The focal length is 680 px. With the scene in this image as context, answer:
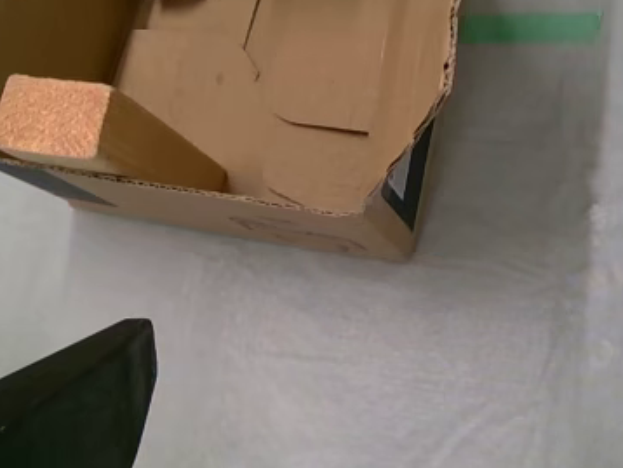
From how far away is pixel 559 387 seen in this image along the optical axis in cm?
33.0

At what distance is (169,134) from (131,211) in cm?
6.8

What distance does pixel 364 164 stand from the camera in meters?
0.388

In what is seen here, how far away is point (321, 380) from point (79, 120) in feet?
0.597

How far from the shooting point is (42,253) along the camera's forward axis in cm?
45.3

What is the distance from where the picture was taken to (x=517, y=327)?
0.343 metres

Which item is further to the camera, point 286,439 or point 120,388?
point 286,439

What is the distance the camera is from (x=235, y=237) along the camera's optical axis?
1.331 feet

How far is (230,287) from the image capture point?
0.402m

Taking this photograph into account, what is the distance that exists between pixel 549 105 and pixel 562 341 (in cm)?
12.9

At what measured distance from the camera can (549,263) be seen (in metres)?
0.345

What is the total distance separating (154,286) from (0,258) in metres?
0.123

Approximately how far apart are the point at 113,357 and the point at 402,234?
0.836 ft

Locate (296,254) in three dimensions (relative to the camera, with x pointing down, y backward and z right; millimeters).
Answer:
(12, -393, -9)

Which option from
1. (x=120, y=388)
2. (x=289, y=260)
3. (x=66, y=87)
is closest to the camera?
(x=120, y=388)

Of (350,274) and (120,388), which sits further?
(350,274)

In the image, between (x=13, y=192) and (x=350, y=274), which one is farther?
(x=13, y=192)

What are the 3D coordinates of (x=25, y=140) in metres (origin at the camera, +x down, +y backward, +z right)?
(-0.043, -0.315, -0.132)

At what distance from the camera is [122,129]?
316 mm

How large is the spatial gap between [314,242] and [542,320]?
0.410 feet

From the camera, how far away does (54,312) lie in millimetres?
439

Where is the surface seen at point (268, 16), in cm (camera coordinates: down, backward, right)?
(-14.1, -43.7, -2.8)

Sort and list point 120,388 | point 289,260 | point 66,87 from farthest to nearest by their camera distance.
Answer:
point 289,260
point 66,87
point 120,388
